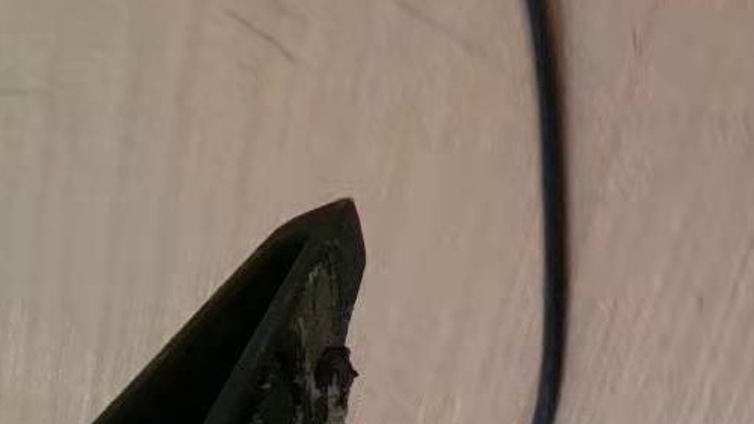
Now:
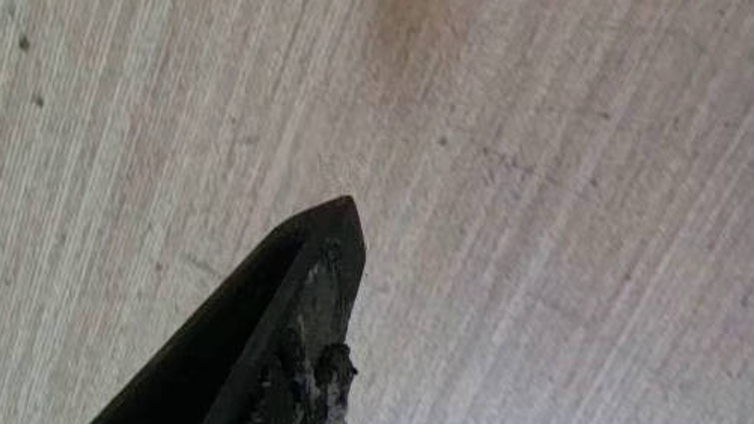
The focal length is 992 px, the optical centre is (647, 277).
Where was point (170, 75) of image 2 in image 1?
out of view
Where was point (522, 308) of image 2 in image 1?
out of view
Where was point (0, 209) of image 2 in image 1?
out of view
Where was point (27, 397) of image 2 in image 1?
[164, 90]
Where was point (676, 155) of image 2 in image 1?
out of view
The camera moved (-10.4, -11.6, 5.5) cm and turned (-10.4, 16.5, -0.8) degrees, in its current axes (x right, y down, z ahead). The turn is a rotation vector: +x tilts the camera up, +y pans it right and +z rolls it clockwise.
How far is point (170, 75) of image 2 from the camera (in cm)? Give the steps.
Match in image 1: out of view, so can't triangulate
Depth ≈ 13.0 cm
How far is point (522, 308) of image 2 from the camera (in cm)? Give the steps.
Match in image 1: out of view, so can't triangulate
Depth ≈ 14.4 cm
